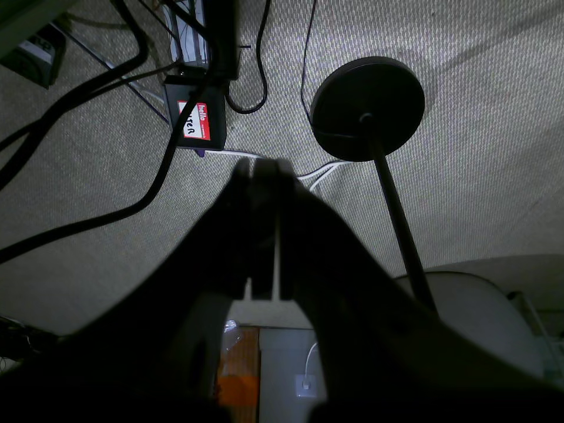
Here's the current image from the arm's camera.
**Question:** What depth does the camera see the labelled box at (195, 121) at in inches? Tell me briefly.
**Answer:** The labelled box at (195, 121) appears at a camera distance of 22.8 in.

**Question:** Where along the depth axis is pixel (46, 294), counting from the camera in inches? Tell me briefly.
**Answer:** Looking through the camera, pixel (46, 294) is about 48.4 in away.

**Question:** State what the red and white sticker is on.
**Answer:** The red and white sticker is on a small black box with cables around it.

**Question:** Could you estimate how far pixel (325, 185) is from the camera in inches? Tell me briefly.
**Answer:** The estimated depth of pixel (325, 185) from the camera is 31.9 in.

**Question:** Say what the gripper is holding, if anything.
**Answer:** The dark gripper doesn't appear to be holding anything.

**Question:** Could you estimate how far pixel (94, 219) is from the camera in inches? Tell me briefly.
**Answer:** Relative to the camera, pixel (94, 219) sits at a depth of 35.7 in.

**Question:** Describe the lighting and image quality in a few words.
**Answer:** Dim and grainy, with dark shadows.

